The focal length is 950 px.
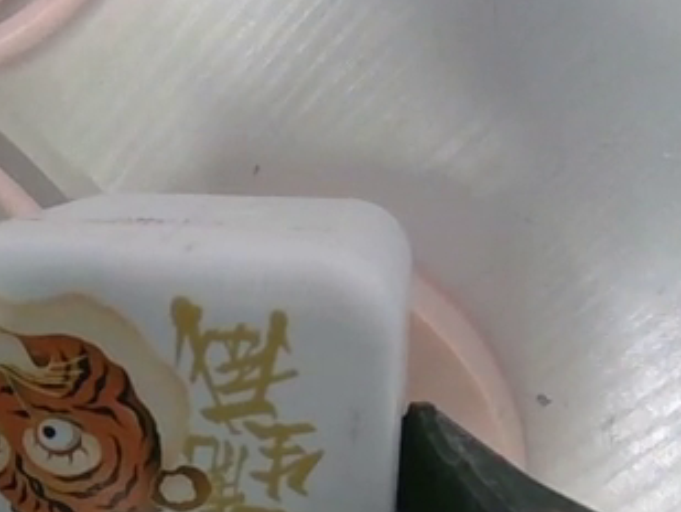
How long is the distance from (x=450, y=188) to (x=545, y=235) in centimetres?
1.9

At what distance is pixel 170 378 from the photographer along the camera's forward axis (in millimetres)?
109

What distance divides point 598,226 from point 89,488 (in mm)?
112

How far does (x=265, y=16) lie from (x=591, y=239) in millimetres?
75

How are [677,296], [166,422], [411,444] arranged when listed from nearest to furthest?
[166,422] → [411,444] → [677,296]

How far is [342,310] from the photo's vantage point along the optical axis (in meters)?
0.11

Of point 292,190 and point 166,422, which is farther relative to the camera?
point 292,190

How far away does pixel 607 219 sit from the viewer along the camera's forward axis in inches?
7.28

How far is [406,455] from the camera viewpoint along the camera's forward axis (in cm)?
14.1

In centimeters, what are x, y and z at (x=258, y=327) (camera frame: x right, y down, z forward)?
(-0.9, 0.8, 10.7)

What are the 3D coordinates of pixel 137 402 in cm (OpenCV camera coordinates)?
(-2.3, 1.7, 10.9)

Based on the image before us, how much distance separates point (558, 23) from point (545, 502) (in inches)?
4.06

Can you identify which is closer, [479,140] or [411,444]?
[411,444]

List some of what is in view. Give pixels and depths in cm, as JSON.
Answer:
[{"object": "pink socket", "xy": [459, 354], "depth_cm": 18.4}, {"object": "cube plug", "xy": [166, 438], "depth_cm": 11.0}]

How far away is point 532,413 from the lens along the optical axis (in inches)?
7.53

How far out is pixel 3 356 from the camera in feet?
0.36

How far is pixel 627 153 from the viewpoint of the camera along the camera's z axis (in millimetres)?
183

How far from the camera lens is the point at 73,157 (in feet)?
0.66
